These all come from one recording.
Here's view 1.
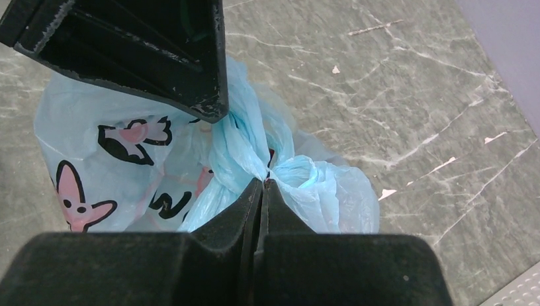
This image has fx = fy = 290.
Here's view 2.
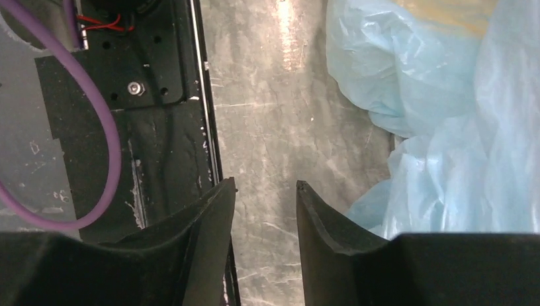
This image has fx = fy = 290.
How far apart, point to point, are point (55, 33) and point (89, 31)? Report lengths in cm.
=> It's about 2.9 centimeters.
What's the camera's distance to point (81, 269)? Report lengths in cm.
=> 3.9 centimeters or so.
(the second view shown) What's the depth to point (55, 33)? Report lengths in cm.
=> 22.8 centimeters or so.
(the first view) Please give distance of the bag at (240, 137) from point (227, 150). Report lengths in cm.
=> Just about 1.0 centimeters.
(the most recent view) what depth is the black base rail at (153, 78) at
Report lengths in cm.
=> Roughly 23.0 centimeters.
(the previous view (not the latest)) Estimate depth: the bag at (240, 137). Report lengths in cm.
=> Somewhere near 14.9 centimeters.
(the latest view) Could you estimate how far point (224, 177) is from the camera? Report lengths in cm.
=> Its depth is about 24.7 centimeters.
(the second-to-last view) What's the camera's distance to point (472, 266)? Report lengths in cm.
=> Approximately 36.4 centimeters.
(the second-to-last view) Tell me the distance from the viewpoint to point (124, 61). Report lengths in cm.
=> Point (124, 61) sits about 10.8 centimeters away.
